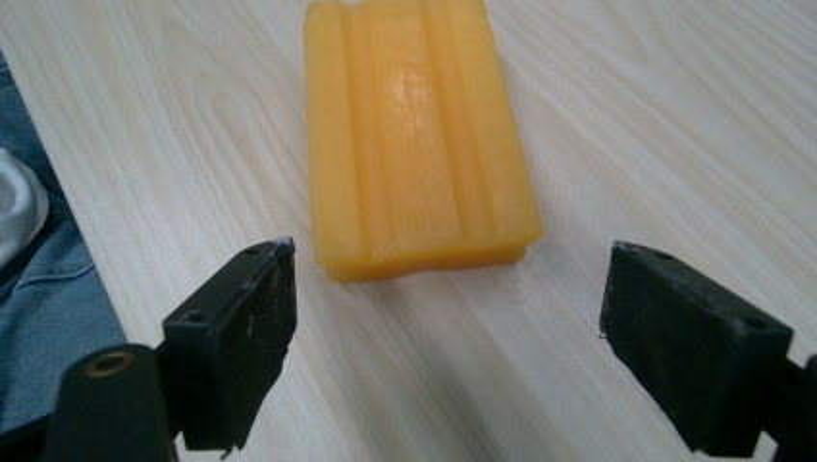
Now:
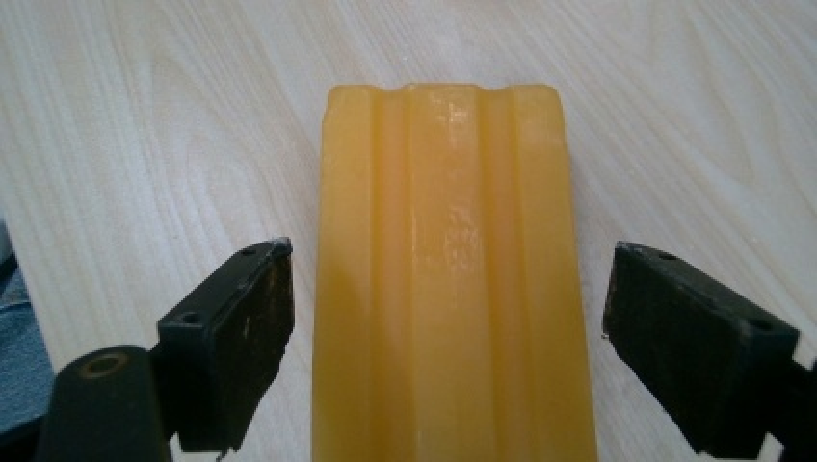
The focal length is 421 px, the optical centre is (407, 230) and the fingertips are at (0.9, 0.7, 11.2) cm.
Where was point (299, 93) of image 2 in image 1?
[283, 37]
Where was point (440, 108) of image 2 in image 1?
[393, 14]
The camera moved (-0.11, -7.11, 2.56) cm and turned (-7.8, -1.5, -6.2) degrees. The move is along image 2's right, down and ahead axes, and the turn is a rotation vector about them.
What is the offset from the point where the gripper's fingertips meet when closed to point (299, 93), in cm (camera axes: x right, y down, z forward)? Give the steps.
In image 1: (283, 37)
Lens distortion: small
Corrected for the turn = (283, 37) rotated by (7.8, 1.5, 6.2) degrees = (312, -49)
Parallax in y = -49 − 93 = -142 px
Pixels from centre = -49 − 230 = -279 px
Depth = (focal length × move down − pixels from centre × move ahead) / parallax = (421 × (-7.11) − (-279) × 2.56) / (-142) = (-2993.31 − (-714.24)) / (-142) = -2279.07 / (-142) = 16.0 cm
Right of the camera = (x − centre x) × depth / focal length = (299 − 407) × 16.0 / 421 = -4.1 cm
Down from the camera = (y − centre y) × depth / focal length = (93 − 230) × 16.0 / 421 = -5.2 cm
From the fingertips = (right, down, depth) − fingertips = (-4.1, -5.2, 16.0) − (0.9, 0.7, 11.2) = (-5.0, -5.9, 4.8) cm
Between the fingers? no
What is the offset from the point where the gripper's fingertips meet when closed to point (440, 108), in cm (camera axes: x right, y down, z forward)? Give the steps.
In image 1: (393, 14)
Lens distortion: small
Corrected for the turn = (393, 14) rotated by (7.8, 1.5, 6.2) degrees = (432, -64)
Parallax in y = -64 − 108 = -172 px
Pixels from centre = -64 − 230 = -294 px
Depth = (focal length × move down − pixels from centre × move ahead) / parallax = (421 × (-7.11) − (-294) × 2.56) / (-172) = (-2993.31 − (-752.64)) / (-172) = -2240.67 / (-172) = 13.0 cm
Right of the camera = (x − centre x) × depth / focal length = (440 − 407) × 13.0 / 421 = 1.0 cm
Down from the camera = (y − centre y) × depth / focal length = (108 − 230) × 13.0 / 421 = -3.8 cm
From the fingertips = (right, down, depth) − fingertips = (1.0, -3.8, 13.0) − (0.9, 0.7, 11.2) = (0.1, -4.5, 1.8) cm
Between the fingers? no
